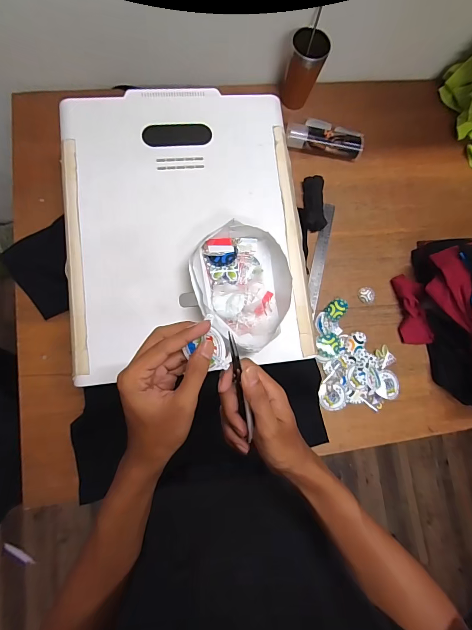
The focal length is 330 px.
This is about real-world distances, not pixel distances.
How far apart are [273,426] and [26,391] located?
56.1 centimetres

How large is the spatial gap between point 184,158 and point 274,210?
18.8cm

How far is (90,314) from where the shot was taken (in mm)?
541

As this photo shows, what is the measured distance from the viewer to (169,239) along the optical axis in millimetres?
568

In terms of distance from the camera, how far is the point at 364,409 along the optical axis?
728 mm

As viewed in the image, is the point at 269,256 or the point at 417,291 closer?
the point at 269,256

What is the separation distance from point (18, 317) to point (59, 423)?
9.09 inches

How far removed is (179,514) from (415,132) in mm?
1019

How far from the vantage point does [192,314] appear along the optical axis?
553 millimetres

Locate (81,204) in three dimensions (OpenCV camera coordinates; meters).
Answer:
(-0.261, -0.187, 0.562)

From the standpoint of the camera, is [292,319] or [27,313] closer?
[292,319]

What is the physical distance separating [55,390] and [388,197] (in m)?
0.882

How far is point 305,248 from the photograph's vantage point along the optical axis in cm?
76.7

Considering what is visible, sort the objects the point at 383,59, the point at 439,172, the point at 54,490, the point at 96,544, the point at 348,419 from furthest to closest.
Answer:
the point at 383,59, the point at 439,172, the point at 348,419, the point at 54,490, the point at 96,544

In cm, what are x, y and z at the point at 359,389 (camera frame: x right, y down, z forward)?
(27.1, 16.3, 73.1)

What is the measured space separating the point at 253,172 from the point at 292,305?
25.3cm

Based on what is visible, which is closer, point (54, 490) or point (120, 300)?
point (120, 300)

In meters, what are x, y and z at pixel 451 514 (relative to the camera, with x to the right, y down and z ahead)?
(0.969, 0.899, 1.498)

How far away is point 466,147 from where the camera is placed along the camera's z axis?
86.3 centimetres

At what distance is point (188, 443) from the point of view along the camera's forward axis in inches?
24.37

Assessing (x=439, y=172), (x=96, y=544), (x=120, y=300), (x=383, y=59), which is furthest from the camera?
(x=383, y=59)

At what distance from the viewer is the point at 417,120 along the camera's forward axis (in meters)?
0.886

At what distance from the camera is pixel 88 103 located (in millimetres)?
585
